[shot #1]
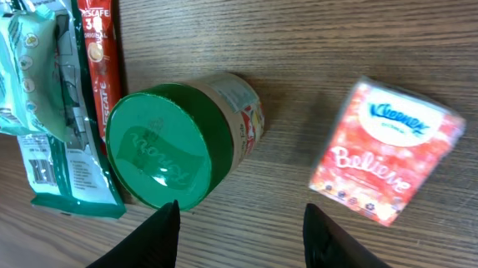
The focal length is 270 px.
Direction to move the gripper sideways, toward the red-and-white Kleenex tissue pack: right.
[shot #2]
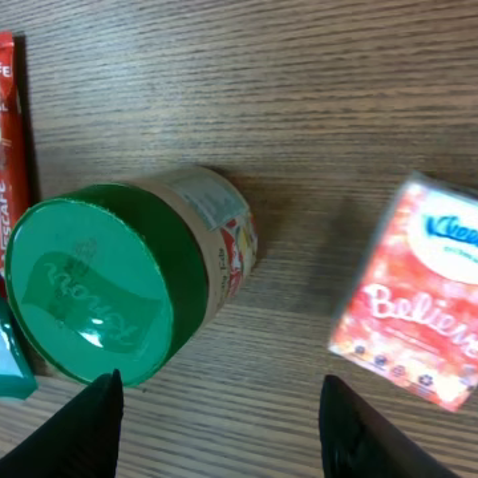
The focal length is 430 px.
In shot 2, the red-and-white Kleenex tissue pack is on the right.
